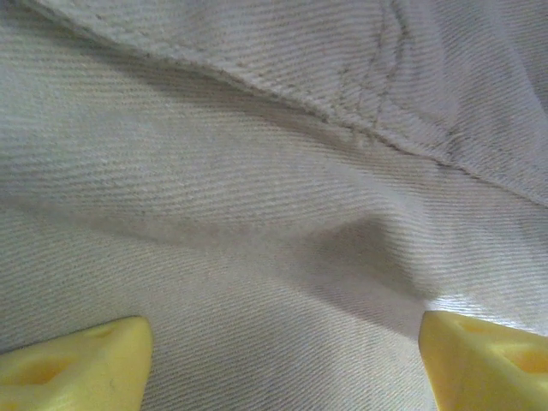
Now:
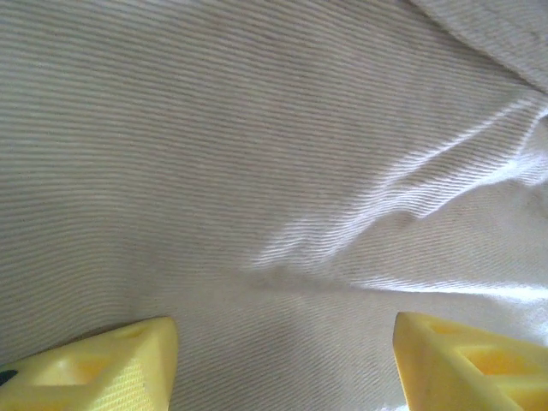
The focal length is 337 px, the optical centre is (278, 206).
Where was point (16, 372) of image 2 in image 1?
on the gripper
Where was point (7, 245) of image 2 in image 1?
out of view
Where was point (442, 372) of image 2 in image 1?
on the gripper
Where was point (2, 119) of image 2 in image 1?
out of view
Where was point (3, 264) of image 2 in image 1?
out of view
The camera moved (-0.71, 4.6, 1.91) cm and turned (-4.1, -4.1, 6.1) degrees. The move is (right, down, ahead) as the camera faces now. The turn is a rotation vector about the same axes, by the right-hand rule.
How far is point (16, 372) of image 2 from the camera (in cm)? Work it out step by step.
Same point in image 1: it moves with the camera, so can't triangulate
Estimated depth ≈ 6.5 cm
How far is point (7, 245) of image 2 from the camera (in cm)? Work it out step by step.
Same point in image 1: out of view, so can't triangulate
Estimated depth ≈ 7.2 cm
